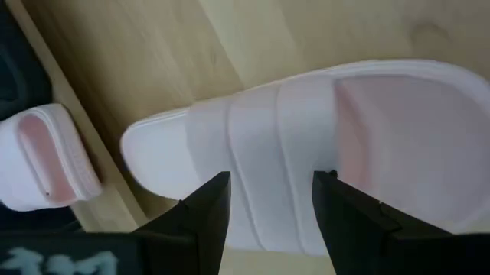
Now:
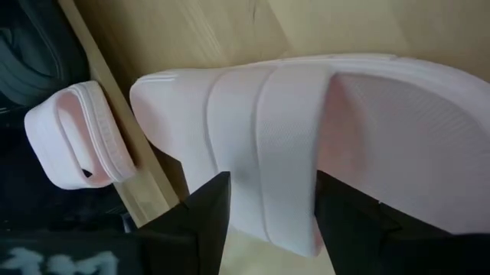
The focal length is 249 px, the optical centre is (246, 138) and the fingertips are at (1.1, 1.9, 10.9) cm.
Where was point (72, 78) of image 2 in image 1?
[33, 97]
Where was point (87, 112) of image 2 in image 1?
[56, 135]
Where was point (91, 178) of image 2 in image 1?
[54, 198]
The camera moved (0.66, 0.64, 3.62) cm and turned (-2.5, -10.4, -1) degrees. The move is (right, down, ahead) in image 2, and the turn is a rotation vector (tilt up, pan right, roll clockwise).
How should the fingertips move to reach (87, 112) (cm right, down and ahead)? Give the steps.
Same point in image 1: (56, 135)
Lens distortion: small
With the camera's turn undone = (56, 135) rotated by (2.5, 10.4, 1) degrees = (119, 122)
Shift in x = 119 - 87 = 32 px
Pixels from centre = 119 - 246 = -127 px
Depth = (focal length * move right - pixels from centre * move ahead) / shift = (249 * 0.66 - (-127) * 3.62) / 32 = (164.34 - (-459.74)) / 32 = 624.08 / 32 = 19.5 cm
Right of the camera ~ -12.6 cm
Down from the camera ~ -2.1 cm
From the fingertips = (right, down, depth) - fingertips = (-12.6, -2.1, 19.5) - (1.1, 1.9, 10.9) = (-13.7, -4.0, 8.6) cm
Would the fingertips close on that exact spot? no
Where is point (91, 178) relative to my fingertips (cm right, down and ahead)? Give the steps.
Same point in image 1: (54, 198)
Lens distortion: small
With the camera's turn undone = (54, 198) rotated by (2.5, 10.4, 1) degrees = (118, 178)
Shift in x = 118 - 91 = 27 px
Pixels from centre = 118 - 246 = -128 px
Depth = (focal length * move right - pixels from centre * move ahead) / shift = (249 * 0.66 - (-128) * 3.62) / 27 = (164.34 - (-463.36)) / 27 = 627.7 / 27 = 23.2 cm
Right of the camera ~ -14.6 cm
Down from the camera ~ 3.8 cm
From the fingertips = (right, down, depth) - fingertips = (-14.6, 3.8, 23.2) - (1.1, 1.9, 10.9) = (-15.7, 1.9, 12.3) cm
Would the fingertips close on that exact spot? no
